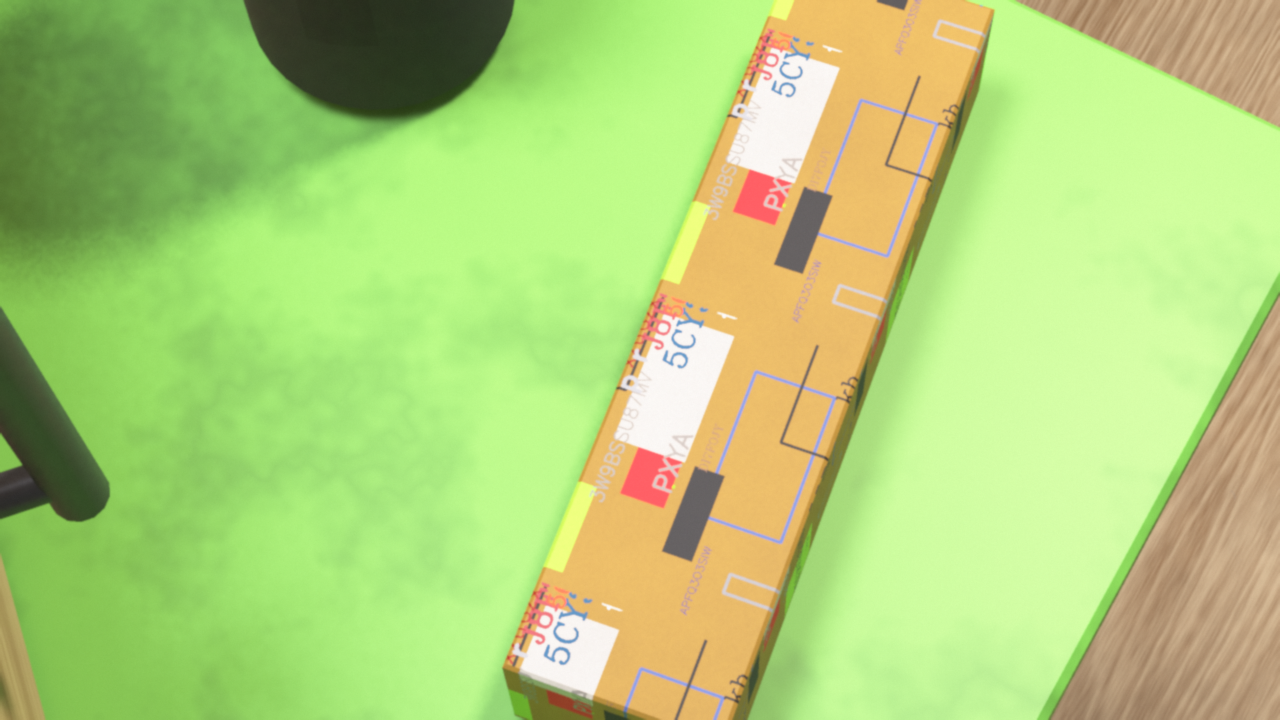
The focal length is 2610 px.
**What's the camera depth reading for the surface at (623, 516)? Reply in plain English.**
52 centimeters.

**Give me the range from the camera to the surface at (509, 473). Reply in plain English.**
Its depth is about 56 centimeters.

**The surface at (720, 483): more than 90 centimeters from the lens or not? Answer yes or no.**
No

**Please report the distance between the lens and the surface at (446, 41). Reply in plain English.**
The camera is 57 centimeters from the surface at (446, 41).

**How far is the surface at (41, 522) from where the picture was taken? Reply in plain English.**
The camera is 56 centimeters from the surface at (41, 522).

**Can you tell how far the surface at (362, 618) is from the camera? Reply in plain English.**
That's 55 centimeters.

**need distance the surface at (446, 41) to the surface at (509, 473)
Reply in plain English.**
Looks like 10 centimeters.

